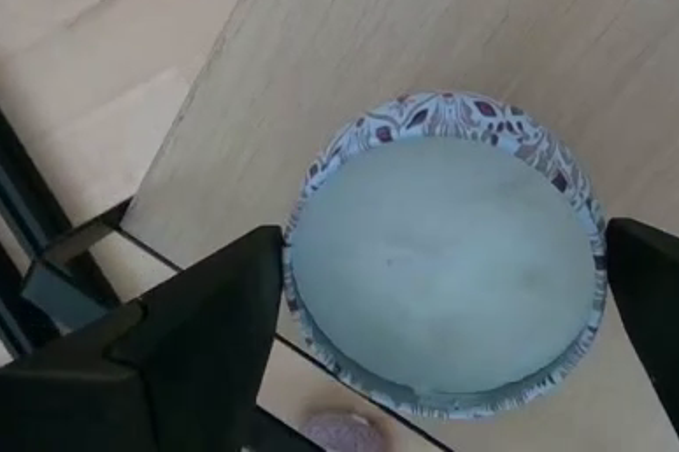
The gap from the gripper tips to the small round tealight tin @ (444, 265) is around 0.007 meters.
